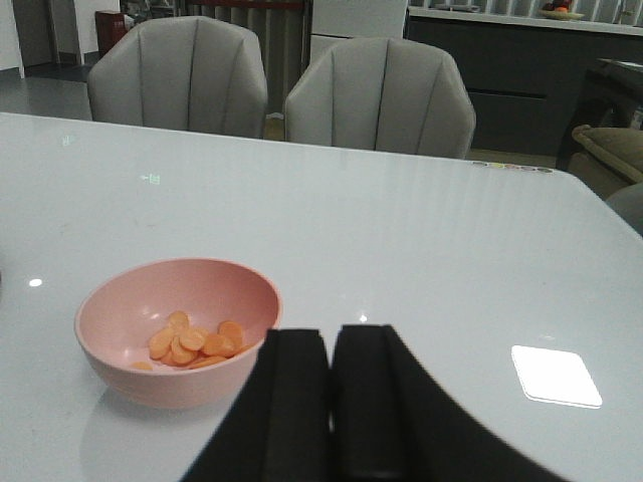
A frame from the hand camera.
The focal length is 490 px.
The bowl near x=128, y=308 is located 28.8 cm from the end effector's fingertips.
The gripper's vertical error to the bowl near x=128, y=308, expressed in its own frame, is 11.2 cm down.
